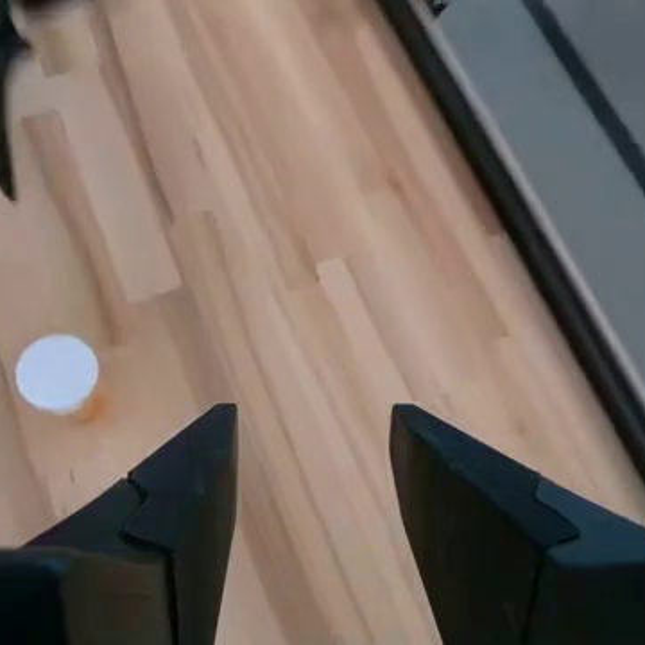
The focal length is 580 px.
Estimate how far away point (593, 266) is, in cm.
142.6
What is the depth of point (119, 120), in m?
0.459
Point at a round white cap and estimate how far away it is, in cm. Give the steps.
Location: (58, 366)
Edge pixels: (29, 401), (86, 344)
Size in pixels = √((86 - 29)² + (401 - 344)²) = 81 px
Real size ≈ 4.4 cm
Depth = focal length × real size / size in pixels = 580 × 4.4 / 81 = 31.5 cm
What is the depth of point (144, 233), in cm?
43.2
